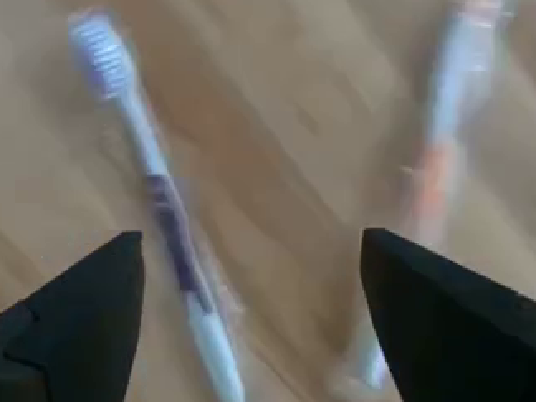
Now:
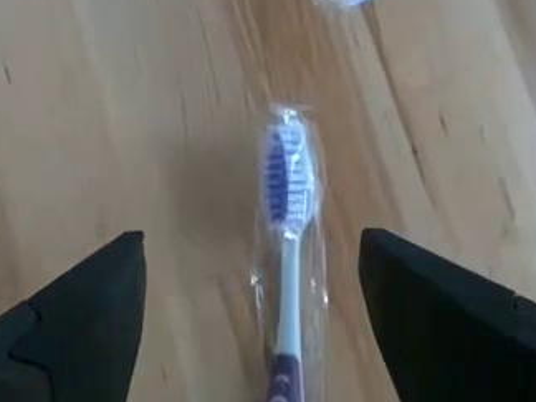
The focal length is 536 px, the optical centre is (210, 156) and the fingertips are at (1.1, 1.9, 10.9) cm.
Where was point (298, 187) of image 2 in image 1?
[112, 64]
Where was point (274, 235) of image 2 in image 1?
[110, 102]
